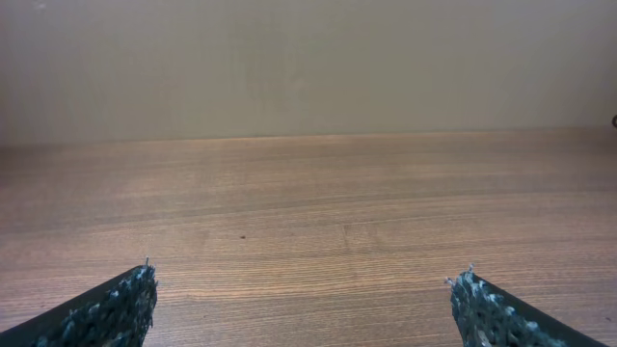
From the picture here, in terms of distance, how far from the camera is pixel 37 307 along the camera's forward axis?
0.281 metres

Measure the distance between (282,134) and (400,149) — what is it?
22.7cm

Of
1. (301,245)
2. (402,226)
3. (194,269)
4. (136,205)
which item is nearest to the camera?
(194,269)

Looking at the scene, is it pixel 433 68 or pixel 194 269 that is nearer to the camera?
pixel 194 269

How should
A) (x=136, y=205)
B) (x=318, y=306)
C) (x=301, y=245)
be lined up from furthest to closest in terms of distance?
(x=136, y=205) → (x=301, y=245) → (x=318, y=306)

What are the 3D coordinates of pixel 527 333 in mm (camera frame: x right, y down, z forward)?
(46, 34, 65)

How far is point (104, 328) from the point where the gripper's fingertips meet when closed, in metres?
0.052

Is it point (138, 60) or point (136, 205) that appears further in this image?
point (138, 60)

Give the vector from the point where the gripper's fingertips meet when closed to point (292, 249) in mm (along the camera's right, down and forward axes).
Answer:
(-17, 49, 252)

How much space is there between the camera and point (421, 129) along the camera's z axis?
25.26 inches

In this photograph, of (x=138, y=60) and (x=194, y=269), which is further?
(x=138, y=60)

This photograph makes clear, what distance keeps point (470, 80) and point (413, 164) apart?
0.230 meters

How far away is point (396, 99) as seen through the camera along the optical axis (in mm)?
605

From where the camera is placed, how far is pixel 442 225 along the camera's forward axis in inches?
15.03

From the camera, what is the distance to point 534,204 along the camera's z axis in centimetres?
41.8

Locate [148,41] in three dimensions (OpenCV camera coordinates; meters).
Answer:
(-0.268, -0.223, 0.520)

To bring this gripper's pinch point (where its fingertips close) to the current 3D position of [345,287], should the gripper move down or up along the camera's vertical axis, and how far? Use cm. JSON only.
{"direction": "down", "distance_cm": 7.5}

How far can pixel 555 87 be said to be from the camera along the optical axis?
24.28 inches

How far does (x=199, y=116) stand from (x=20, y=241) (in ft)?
1.065

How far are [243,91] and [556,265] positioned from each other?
51.9cm

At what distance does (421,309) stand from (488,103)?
504 millimetres

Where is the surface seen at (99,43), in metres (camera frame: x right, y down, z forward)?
(-0.348, -0.218, 0.514)

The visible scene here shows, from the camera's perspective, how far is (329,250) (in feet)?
1.133

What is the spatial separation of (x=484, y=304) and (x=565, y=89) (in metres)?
0.745

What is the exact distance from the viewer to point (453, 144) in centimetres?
58.5

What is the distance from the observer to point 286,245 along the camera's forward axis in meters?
0.351

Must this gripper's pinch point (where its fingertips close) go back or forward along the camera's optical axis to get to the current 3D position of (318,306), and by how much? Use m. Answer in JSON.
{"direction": "forward", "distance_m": 0.188}
